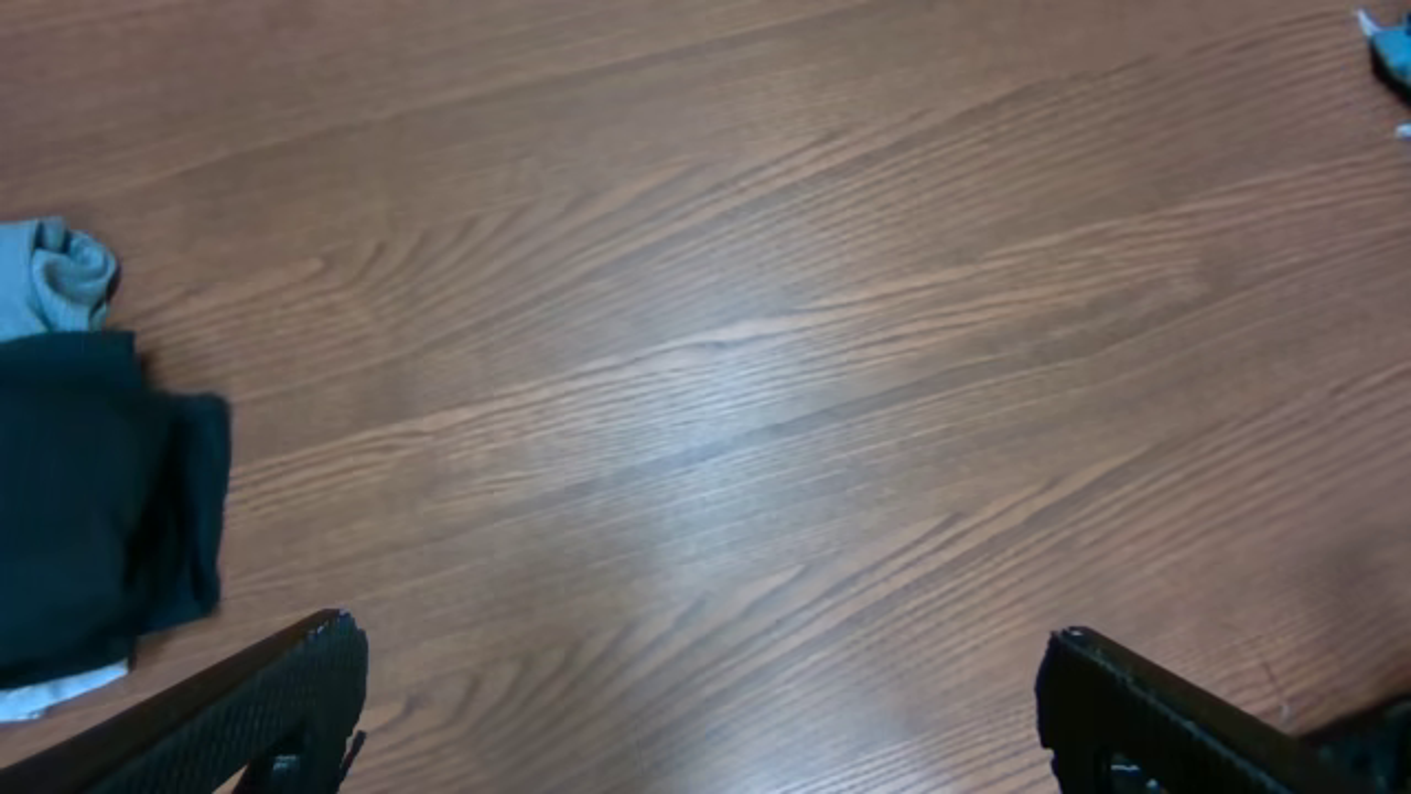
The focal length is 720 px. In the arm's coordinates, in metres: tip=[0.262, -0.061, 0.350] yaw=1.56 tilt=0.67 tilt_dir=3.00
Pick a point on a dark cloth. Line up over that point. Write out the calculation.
Dark cloth: pixel (115, 448)
Spot straight below the gripper: (643, 573)
Gap right in the picture ≈ -0.265 m
Gap up in the picture ≈ 0.060 m
Picture right, in the arm's axes = (cos(yaw), sin(yaw)) = (cos(1.56), sin(1.56)) = (0.011, 1.000)
Picture up, in the arm's axes = (-sin(yaw), cos(yaw)) = (-1.000, 0.011)
Move = gap right × picture right + gap up × picture up = -0.265 × (0.011, 1.000) + 0.060 × (-1.000, 0.011) = (-0.063, -0.264) m
Goal = tip + move = (0.262, -0.061) + (-0.063, -0.264) = (0.199, -0.325) m
Length of the move = √((-0.063)² + (-0.264)²) = 0.271 m
Already lined up (within 0.02 m)? 0.271 ≥ 0.02, so no
